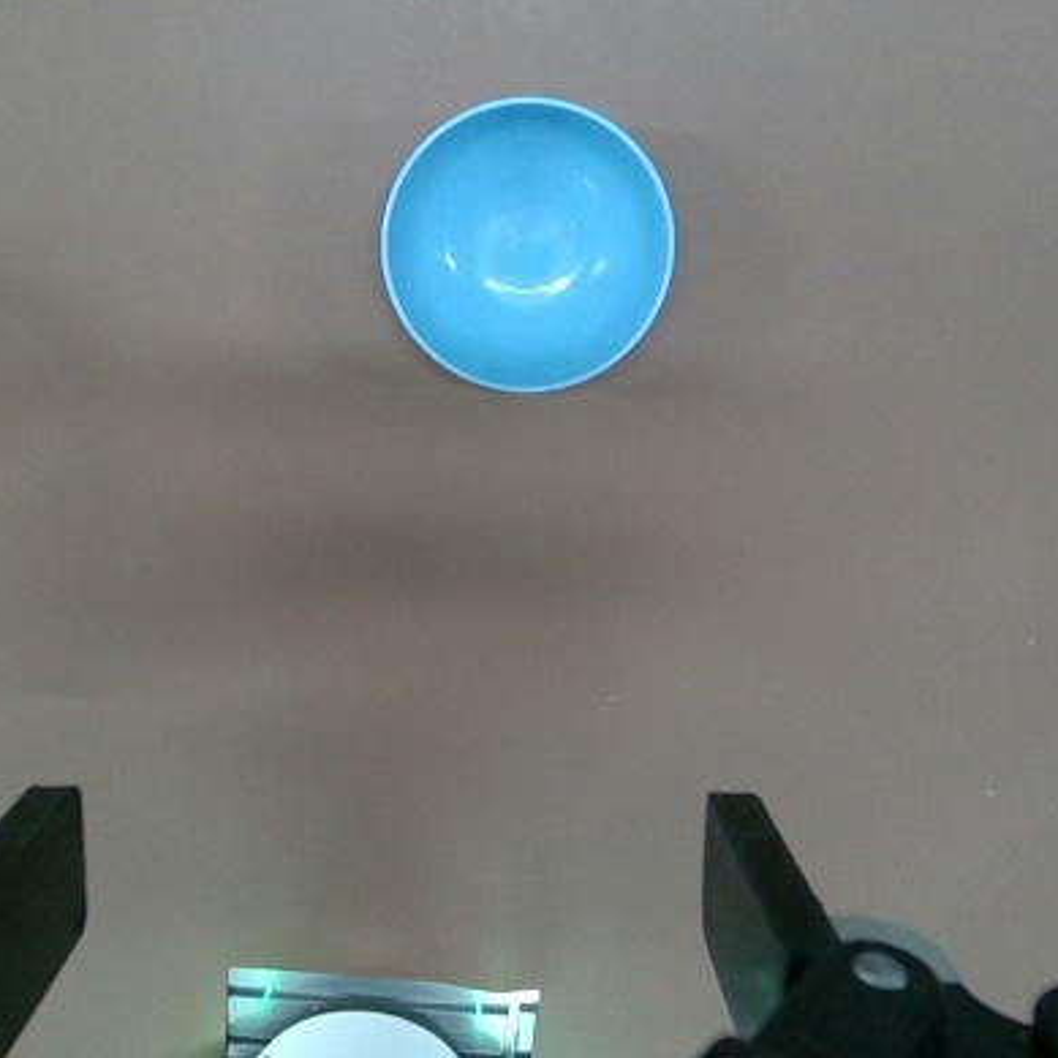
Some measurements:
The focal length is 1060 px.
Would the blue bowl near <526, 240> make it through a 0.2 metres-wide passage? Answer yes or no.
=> Yes
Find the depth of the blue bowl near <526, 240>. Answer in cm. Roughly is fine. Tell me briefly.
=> The blue bowl near <526, 240> lies at roughly 53 centimetres from the camera.
